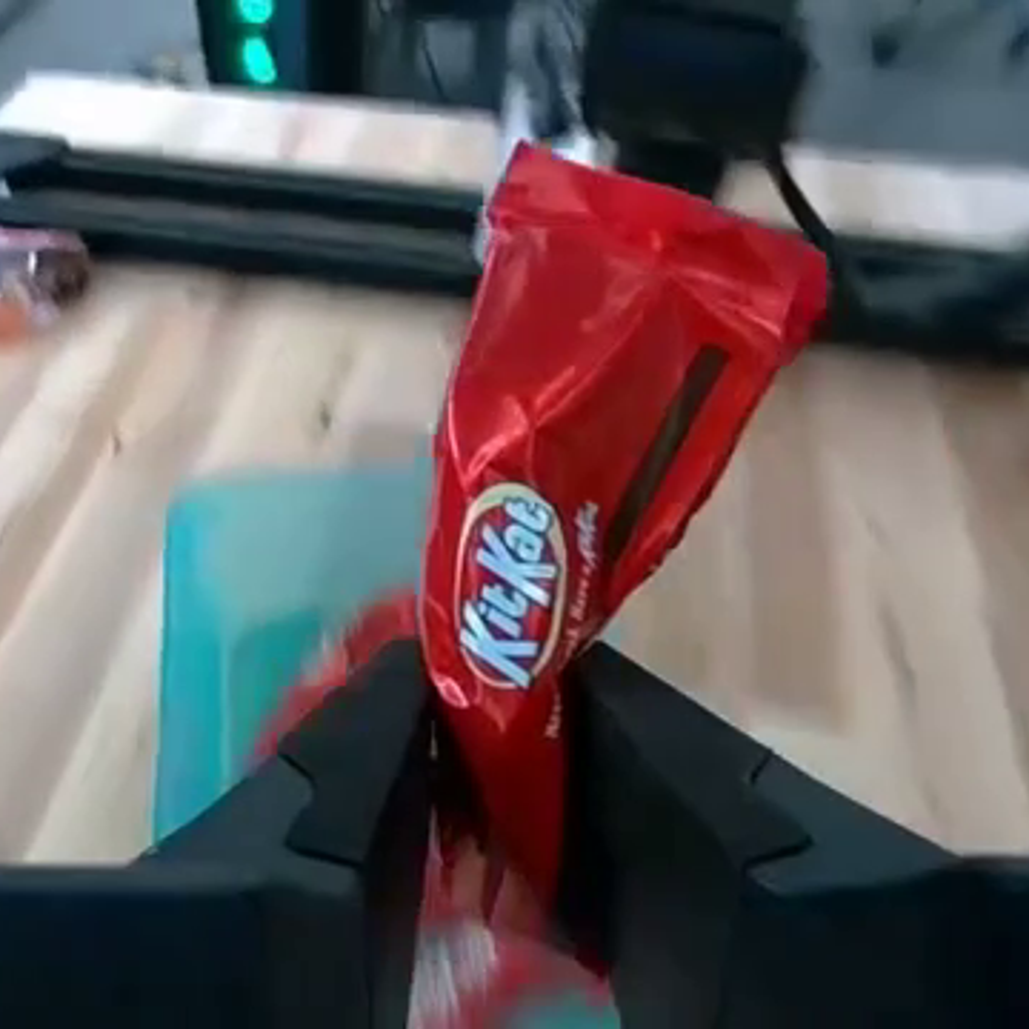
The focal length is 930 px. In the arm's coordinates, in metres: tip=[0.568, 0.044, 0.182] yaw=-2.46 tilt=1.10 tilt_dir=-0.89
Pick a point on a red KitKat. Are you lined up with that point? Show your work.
Red KitKat: at (601, 490)
Going straight down, the gripper lands at: (506, 684)
Error right in the image: about 0.006 m
Error up in the image: about -0.002 m
Image right, in the arm's axes = (cos(yaw), sin(yaw)) = (cos(-2.46), sin(-2.46)) = (-0.777, -0.630)
Image up, in the arm's axes = (-sin(yaw), cos(yaw)) = (0.630, -0.777)
Move = error right * image right + error up * image up = 0.006 * (-0.777, -0.630) + (-0.002) * (0.630, -0.777) = (-0.006, -0.002) m
Target = tip + move = (0.568, 0.044) + (-0.006, -0.002) = (0.562, 0.042) m
Length of the move = sqrt((-0.006)^2 + (-0.002)^2) = 0.006 m
Lined up (within 0.02 m)? 0.006 < 0.02, so yes
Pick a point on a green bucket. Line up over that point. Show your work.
Green bucket: at (278, 618)
Going straight down, the gripper lands at: (506, 684)
Error right in the image: about -0.064 m
Error up in the image: about 0.145 m
Image right, in the arm's axes = (cos(yaw), sin(yaw)) = (cos(-2.46), sin(-2.46)) = (-0.777, -0.630)
Image up, in the arm's axes = (-sin(yaw), cos(yaw)) = (0.630, -0.777)
Move = error right * image right + error up * image up = -0.064 * (-0.777, -0.630) + 0.145 * (0.630, -0.777) = (0.141, -0.072) m
Target = tip + move = (0.568, 0.044) + (0.141, -0.072) = (0.709, -0.028) m
Length of the move = sqrt(0.141^2 + (-0.072)^2) = 0.158 m
Lined up already (within 0.02 m)? 0.158 >= 0.02, so no
